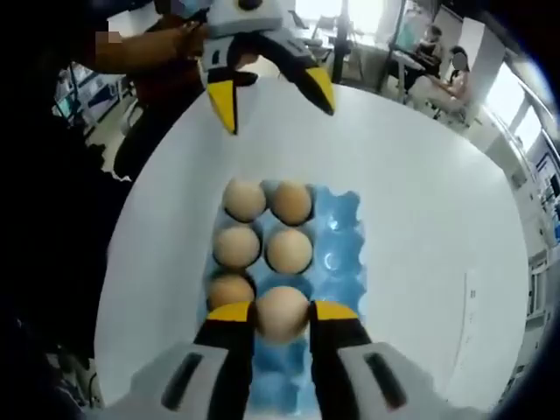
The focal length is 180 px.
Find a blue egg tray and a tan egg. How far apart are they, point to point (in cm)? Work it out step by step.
Blue egg tray: at (331, 286), depth ≈ 15.1 cm
Tan egg: at (236, 244), depth ≈ 14.4 cm
Offset across the image ≈ 8.9 cm
Depth offset = 15.1 − 14.4 = 0.7 cm
Straight-line distance = √(offset across the image² + depth offset²) = √(8.9² + 0.7²) = 8.9 cm
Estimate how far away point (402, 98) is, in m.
1.31
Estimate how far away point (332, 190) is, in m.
0.23
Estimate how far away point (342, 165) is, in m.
0.24
